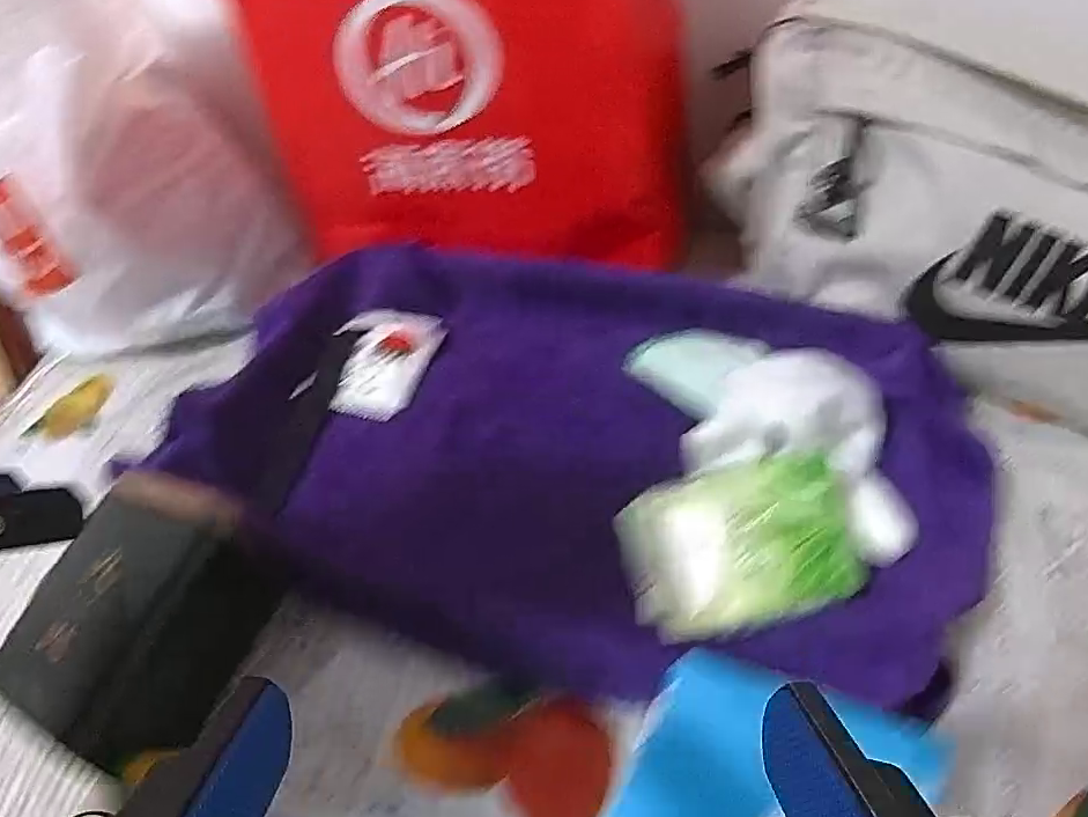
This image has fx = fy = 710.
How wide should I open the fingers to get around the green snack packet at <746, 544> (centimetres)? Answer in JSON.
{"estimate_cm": 8.0}

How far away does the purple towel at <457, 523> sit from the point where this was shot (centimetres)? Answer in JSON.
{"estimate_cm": 30.9}

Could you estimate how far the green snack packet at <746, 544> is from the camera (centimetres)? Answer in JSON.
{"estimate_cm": 23.9}

